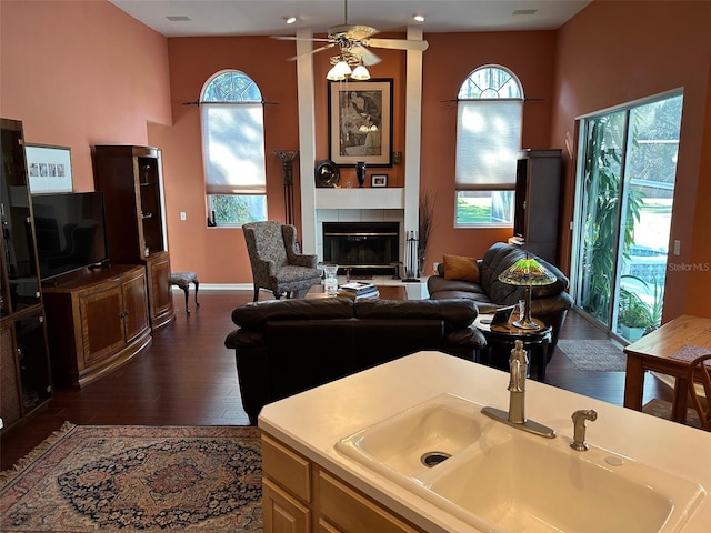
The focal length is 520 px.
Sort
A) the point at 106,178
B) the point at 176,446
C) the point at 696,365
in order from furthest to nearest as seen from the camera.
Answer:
1. the point at 106,178
2. the point at 176,446
3. the point at 696,365

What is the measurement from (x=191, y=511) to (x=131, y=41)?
5591 mm

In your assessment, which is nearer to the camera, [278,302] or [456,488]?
[456,488]

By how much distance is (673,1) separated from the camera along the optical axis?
4.11m

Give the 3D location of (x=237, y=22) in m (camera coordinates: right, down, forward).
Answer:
(-1.50, -3.09, 6.56)

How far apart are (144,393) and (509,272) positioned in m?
2.91

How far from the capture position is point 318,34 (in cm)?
703

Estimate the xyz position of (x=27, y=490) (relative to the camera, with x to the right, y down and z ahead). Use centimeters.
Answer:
(-177, 121, 280)

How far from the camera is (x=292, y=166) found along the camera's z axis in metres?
7.35

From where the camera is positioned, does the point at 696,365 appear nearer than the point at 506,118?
Yes

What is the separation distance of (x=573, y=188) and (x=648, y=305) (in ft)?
6.80

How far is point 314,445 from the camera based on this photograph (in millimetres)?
1472

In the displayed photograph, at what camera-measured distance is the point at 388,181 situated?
7402mm

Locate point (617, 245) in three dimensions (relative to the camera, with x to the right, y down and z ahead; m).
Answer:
(2.63, -0.21, 5.21)

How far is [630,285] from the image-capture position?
5012 millimetres

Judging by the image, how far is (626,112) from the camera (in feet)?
16.6

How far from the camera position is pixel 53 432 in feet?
11.2

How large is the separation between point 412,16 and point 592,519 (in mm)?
6255

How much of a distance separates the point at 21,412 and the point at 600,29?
6.40 meters

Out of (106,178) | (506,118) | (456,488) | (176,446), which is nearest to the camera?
(456,488)

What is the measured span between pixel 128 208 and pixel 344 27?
2956 mm

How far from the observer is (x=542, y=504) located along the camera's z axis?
1.43 m
